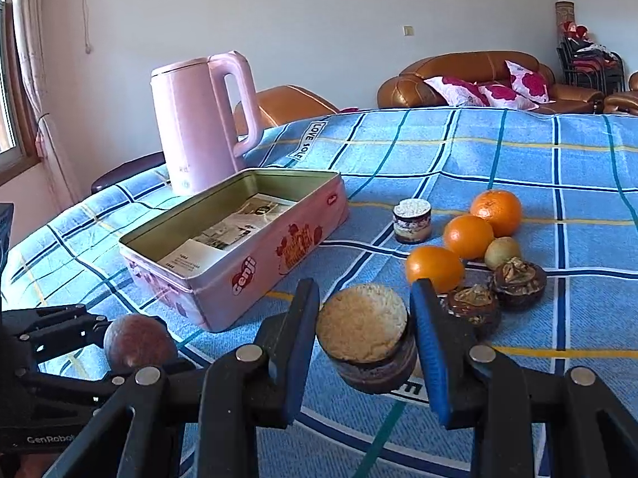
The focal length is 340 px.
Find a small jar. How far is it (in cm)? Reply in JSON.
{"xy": [412, 216], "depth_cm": 28.1}
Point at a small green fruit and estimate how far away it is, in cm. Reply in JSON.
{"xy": [502, 249], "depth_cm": 22.6}
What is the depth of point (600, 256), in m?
0.215
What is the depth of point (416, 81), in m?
2.491
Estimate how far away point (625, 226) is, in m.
0.240
